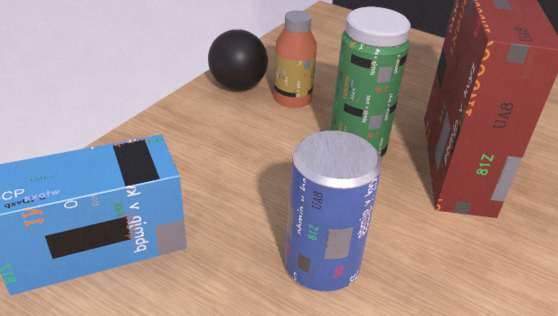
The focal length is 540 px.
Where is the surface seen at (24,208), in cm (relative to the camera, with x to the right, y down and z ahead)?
(-17.8, 3.6, 39.1)

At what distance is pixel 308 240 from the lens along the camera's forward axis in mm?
410

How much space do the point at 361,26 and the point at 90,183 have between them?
268 millimetres

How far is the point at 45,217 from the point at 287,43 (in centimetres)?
33.0

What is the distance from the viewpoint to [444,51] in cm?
58.5

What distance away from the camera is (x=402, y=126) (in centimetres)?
64.4

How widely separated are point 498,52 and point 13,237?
391mm

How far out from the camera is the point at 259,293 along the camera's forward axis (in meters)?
0.443

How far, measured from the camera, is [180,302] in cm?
43.3

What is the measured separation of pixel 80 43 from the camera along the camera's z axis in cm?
249.9

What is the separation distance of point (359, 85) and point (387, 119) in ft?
0.176

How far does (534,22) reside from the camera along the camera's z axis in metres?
0.451

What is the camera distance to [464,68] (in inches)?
19.03

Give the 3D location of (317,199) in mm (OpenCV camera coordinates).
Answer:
(28, 29, 382)

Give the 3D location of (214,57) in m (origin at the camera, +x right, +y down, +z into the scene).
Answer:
(-0.075, -0.118, 0.649)

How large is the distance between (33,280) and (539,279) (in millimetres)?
423

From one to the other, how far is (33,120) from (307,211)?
1870mm

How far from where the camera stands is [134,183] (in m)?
0.417
